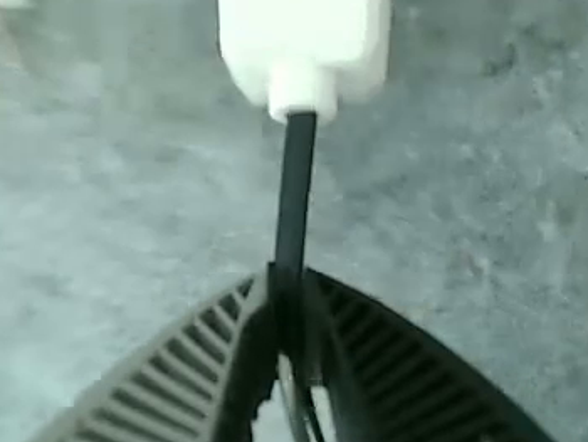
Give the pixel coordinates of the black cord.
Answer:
(296, 157)

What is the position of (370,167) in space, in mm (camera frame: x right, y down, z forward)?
(16, -11, 161)

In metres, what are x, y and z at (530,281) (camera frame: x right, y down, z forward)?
(0.052, 0.013, 0.167)

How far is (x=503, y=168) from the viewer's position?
0.158m

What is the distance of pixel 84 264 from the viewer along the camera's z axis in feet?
0.594

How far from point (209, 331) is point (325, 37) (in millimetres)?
49

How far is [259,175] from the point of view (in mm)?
166

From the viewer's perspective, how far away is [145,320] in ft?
0.606

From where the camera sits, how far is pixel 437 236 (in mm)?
165

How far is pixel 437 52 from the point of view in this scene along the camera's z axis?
5.92 inches

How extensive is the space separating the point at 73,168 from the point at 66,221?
0.013m

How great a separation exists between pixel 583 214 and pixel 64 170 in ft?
0.372

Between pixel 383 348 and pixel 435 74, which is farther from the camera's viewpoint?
pixel 435 74

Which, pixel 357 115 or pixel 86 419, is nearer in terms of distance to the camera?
pixel 86 419

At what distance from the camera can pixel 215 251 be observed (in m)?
0.175

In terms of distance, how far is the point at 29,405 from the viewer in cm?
19.9

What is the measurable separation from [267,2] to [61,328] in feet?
0.336

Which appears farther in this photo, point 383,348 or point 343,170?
point 343,170
